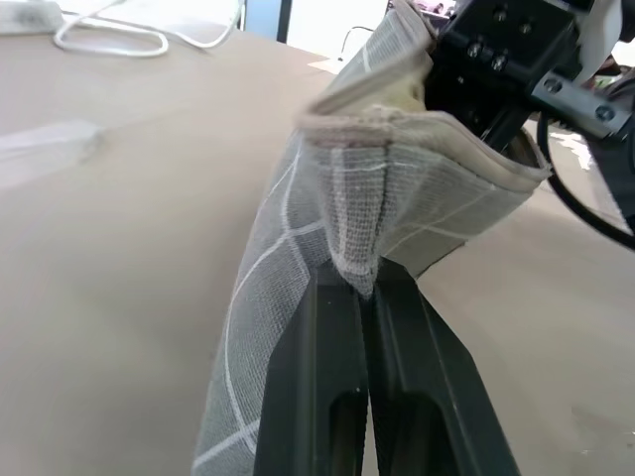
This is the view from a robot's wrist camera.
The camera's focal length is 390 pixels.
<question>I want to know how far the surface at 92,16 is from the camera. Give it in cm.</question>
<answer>51.5</answer>
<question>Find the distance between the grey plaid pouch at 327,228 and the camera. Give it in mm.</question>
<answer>72</answer>
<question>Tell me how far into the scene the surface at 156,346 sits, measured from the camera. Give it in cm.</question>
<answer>14.0</answer>
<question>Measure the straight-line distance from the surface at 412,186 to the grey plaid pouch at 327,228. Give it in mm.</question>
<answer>17</answer>
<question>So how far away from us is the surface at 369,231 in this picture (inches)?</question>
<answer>2.7</answer>
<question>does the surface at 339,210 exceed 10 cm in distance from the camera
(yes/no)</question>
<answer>No</answer>
